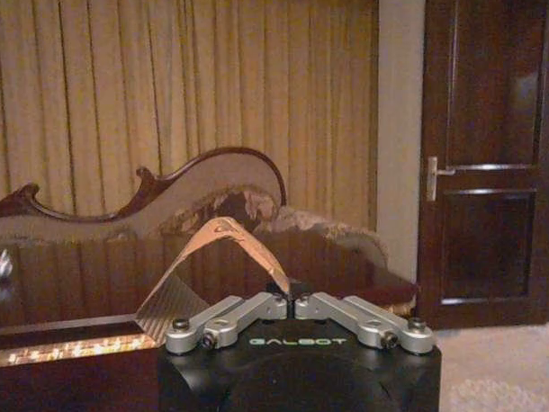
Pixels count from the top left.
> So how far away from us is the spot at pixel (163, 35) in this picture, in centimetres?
approx. 234.8 centimetres
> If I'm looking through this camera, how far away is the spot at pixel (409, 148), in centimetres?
approx. 210.5 centimetres
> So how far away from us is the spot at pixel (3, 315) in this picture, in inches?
approx. 16.6 inches
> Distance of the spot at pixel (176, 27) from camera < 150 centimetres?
nope
